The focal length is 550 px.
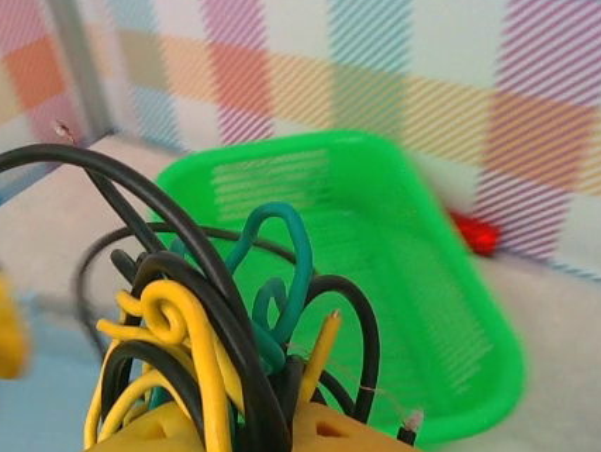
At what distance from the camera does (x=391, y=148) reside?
0.60m

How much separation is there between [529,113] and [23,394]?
0.54 m

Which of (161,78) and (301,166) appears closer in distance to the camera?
(301,166)

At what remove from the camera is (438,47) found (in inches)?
21.48

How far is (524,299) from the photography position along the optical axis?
0.56m

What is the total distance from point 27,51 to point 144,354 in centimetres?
81.8

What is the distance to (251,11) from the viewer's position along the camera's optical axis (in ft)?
2.08

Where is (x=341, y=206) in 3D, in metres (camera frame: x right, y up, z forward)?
(0.047, 0.023, 0.662)

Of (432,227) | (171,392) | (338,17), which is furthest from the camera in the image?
(338,17)

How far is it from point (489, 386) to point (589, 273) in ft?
0.88

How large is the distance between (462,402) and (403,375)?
0.209ft

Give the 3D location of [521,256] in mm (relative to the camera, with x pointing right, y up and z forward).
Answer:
(239, -34, 629)

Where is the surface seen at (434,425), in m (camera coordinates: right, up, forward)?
(0.083, -0.125, 0.354)

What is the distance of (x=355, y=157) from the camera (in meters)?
0.62

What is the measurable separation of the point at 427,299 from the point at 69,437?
341 mm

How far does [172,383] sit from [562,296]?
0.55m

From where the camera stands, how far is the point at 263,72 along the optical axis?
677 millimetres

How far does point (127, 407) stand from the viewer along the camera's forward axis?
9.8cm

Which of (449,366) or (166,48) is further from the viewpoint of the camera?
(166,48)

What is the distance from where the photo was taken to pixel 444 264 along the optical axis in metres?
0.48

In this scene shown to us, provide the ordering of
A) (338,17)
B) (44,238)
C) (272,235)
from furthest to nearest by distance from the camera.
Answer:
(44,238), (272,235), (338,17)

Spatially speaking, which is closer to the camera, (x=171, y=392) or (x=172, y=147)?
(x=171, y=392)

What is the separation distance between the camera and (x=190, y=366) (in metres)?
0.08
